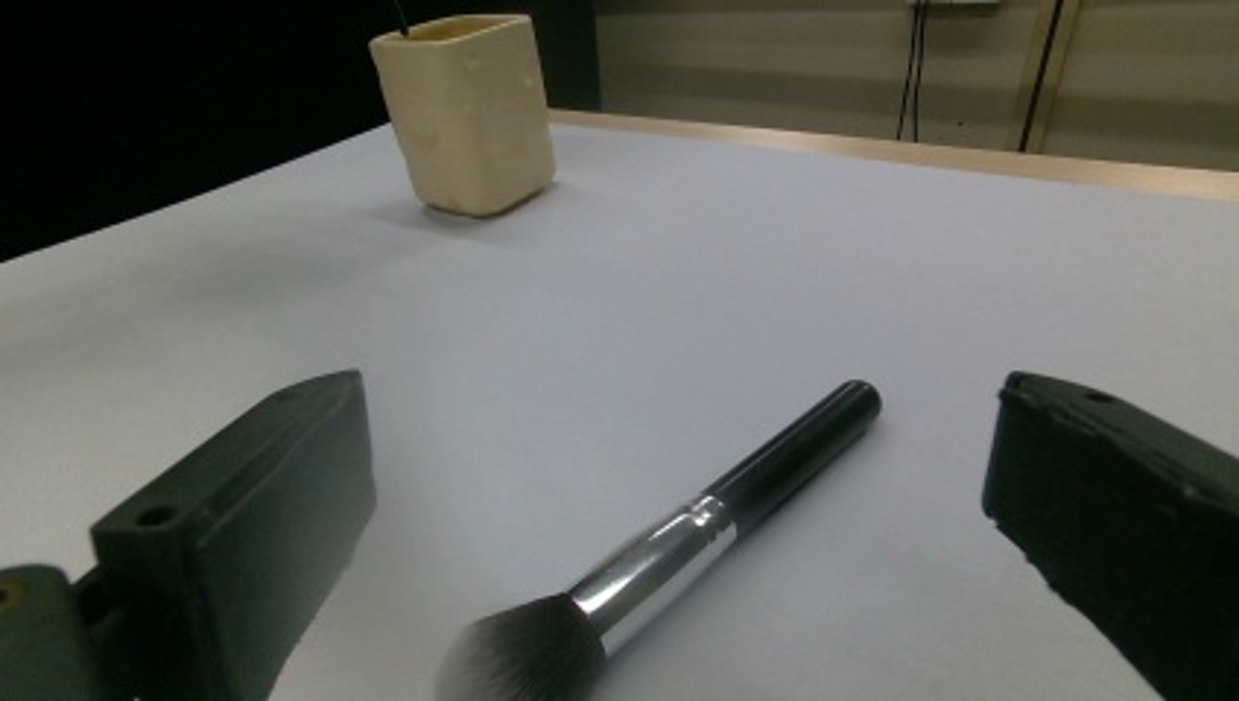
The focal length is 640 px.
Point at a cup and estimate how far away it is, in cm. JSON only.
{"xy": [471, 109], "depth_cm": 37.0}
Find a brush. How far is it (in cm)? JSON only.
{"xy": [732, 506], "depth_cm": 18.2}
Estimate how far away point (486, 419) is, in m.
0.249
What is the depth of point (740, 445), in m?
0.221
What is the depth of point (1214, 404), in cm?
20.9
